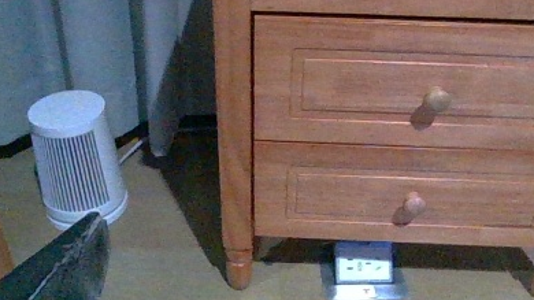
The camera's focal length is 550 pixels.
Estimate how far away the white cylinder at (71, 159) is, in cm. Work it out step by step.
Real size ≈ 11.3 cm
Edges: (37, 167), (115, 151)
Size in pixels = √((115 − 37)² + (167 − 151)²) = 80 px
Depth = focal length × real size / size in pixels = 550 × 11.3 / 80 = 77.7 cm
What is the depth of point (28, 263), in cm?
8.3
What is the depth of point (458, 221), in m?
0.663
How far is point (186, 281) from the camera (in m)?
0.760
